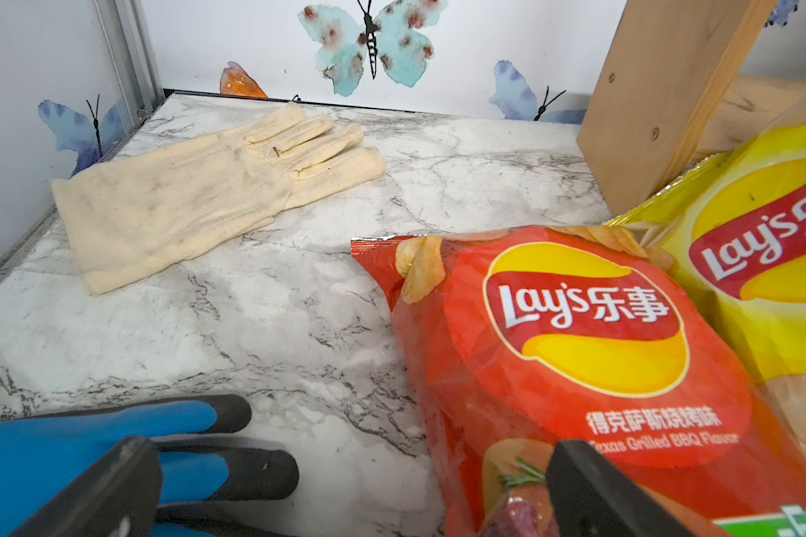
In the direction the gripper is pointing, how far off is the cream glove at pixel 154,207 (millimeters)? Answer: 219 mm
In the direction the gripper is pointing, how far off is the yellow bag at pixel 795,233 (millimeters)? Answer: 102 mm
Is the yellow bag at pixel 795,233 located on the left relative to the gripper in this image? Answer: nope
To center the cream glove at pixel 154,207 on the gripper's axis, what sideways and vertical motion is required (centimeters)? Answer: 14.7 cm left; 4.4 cm down
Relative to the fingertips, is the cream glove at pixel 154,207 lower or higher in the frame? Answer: higher
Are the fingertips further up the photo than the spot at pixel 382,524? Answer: yep
